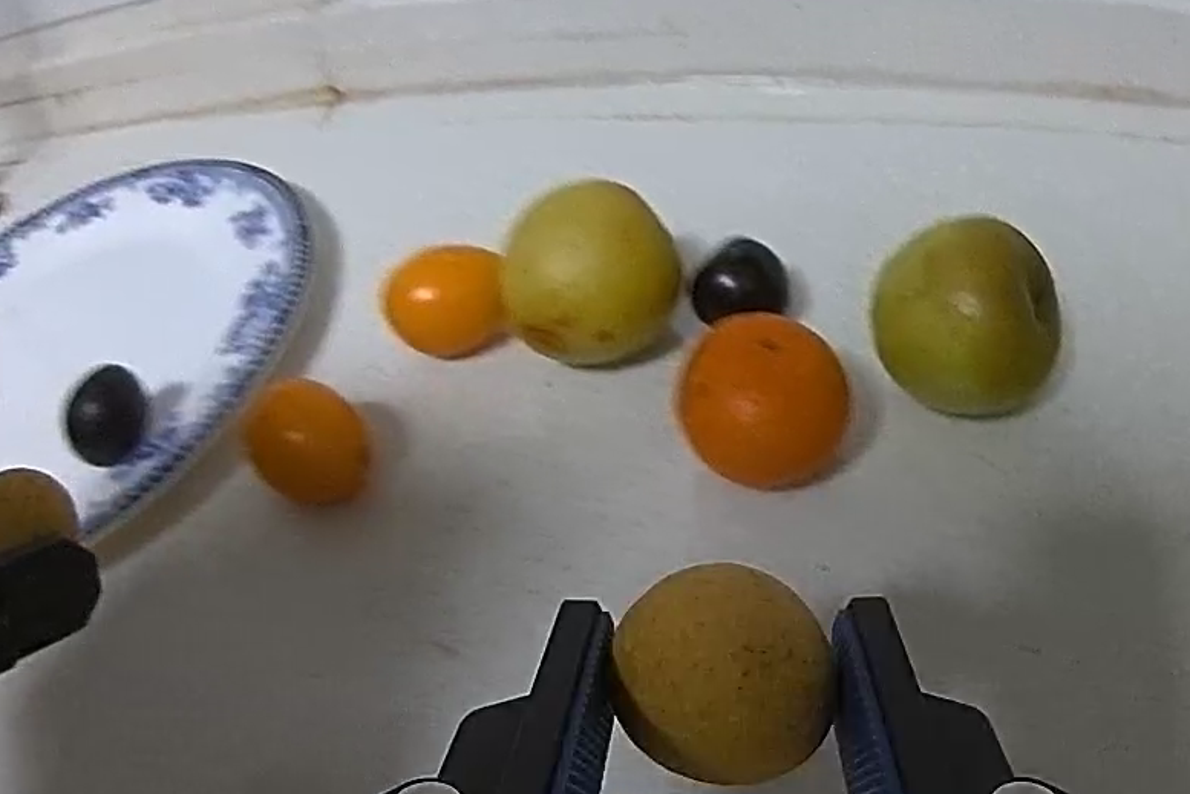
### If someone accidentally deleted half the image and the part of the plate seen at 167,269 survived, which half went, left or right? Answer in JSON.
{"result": "right"}

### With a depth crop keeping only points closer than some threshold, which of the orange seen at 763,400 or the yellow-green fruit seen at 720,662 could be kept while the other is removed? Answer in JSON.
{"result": "the yellow-green fruit"}

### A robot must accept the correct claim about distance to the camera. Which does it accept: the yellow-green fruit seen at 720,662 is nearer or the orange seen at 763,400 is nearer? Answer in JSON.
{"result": "the yellow-green fruit is nearer"}

